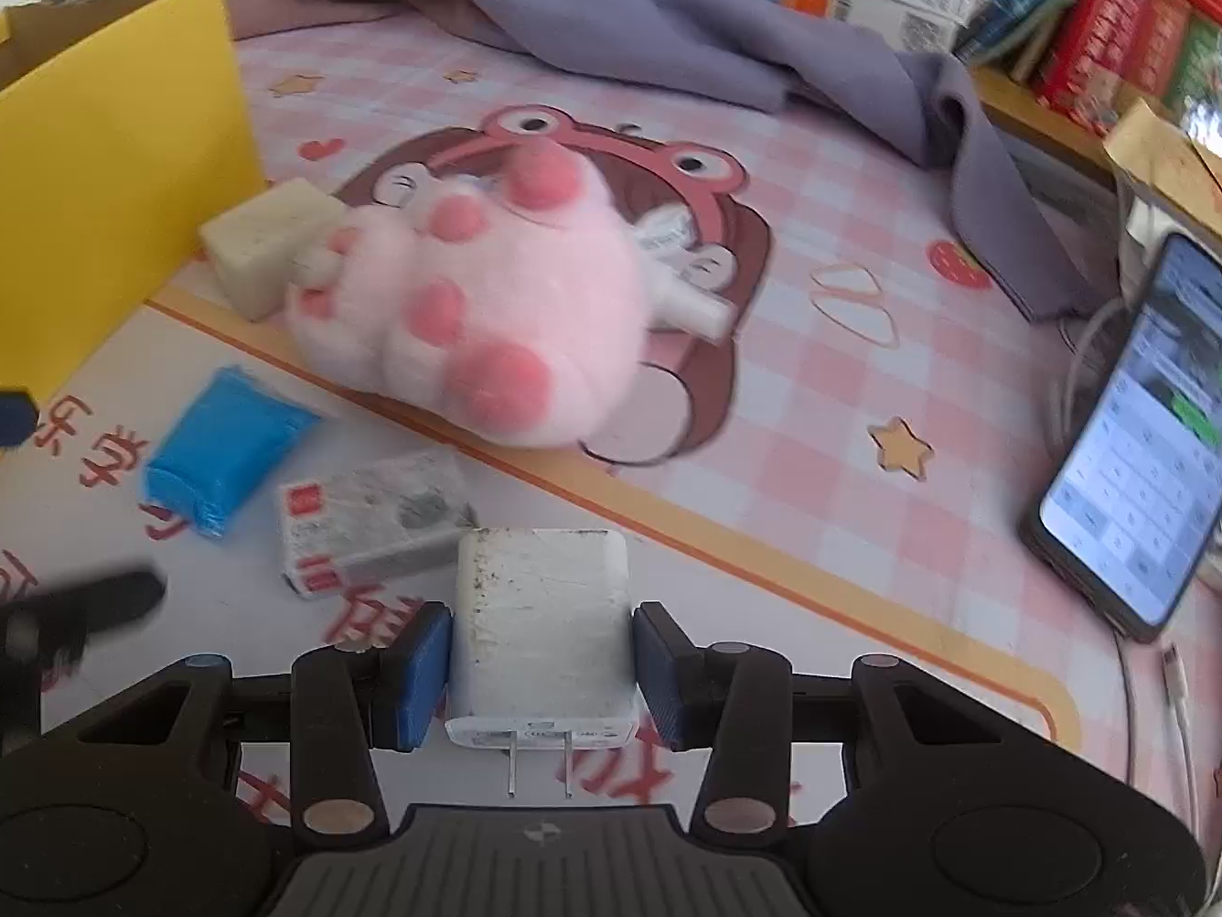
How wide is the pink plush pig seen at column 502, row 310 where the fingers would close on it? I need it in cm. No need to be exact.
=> 9 cm
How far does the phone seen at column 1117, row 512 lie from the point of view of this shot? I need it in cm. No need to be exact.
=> 17 cm
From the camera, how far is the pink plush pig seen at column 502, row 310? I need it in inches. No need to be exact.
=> 6 in
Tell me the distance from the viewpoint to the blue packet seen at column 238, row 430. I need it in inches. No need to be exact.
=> 8 in
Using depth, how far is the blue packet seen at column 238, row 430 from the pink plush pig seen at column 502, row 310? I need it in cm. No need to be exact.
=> 9 cm
